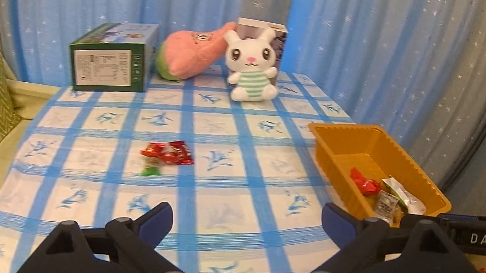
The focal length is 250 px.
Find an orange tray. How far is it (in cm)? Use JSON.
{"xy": [365, 148], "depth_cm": 56.1}
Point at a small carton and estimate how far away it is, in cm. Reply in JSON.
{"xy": [112, 58], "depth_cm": 52.6}
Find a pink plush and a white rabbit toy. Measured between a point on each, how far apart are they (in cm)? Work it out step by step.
Pink plush: pixel (185, 53), depth ≈ 62.1 cm
White rabbit toy: pixel (251, 58), depth ≈ 59.3 cm
Difference across the image ≈ 17.4 cm
Depth difference = 62.1 − 59.3 = 2.8 cm
Straight-line distance = √(difference across the image² + depth difference²) = √(17.4² + 2.8²) = 17.6 cm
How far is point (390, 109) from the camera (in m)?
1.014
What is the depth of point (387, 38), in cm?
78.0
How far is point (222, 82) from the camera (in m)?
0.726
